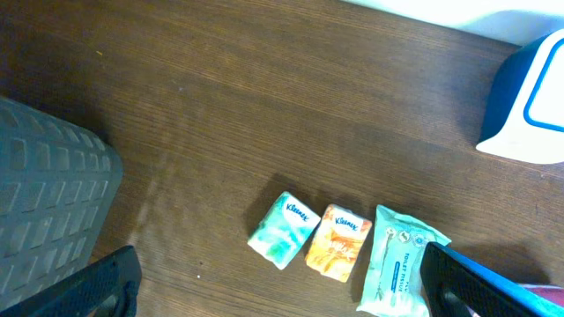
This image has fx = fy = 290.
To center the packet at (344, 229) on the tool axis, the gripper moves 0.07 m to the right and 0.14 m down.
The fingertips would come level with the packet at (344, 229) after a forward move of 0.19 m.
